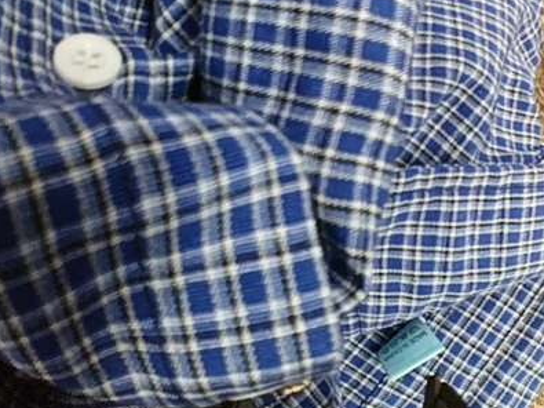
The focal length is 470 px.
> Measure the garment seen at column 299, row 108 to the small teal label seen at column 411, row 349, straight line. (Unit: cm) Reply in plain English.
9.7cm or so.
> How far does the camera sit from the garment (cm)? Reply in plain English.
Estimated at 7.5cm.
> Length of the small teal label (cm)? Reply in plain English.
Approximately 1.9cm.
